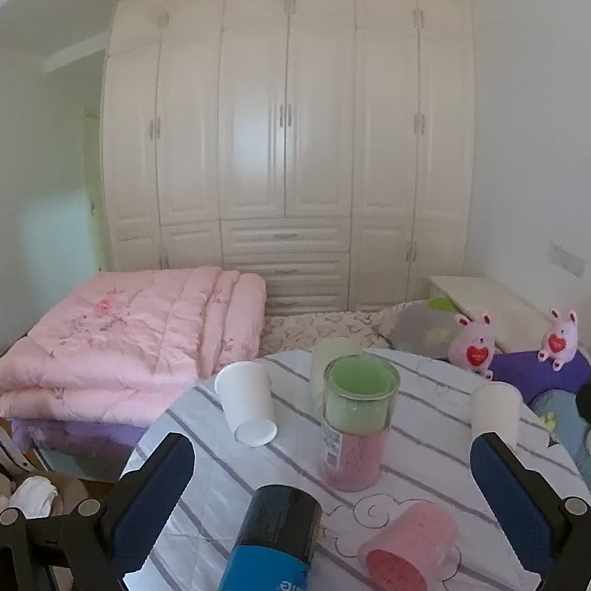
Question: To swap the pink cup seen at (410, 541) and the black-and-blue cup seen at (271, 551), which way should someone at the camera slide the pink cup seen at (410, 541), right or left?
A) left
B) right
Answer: A) left

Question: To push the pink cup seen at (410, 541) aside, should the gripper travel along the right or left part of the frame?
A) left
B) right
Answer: B) right

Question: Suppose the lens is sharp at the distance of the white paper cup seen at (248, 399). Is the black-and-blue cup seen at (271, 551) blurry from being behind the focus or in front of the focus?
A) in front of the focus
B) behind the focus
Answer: A) in front of the focus

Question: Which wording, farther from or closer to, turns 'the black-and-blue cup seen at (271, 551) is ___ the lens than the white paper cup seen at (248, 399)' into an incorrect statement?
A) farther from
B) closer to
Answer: A) farther from

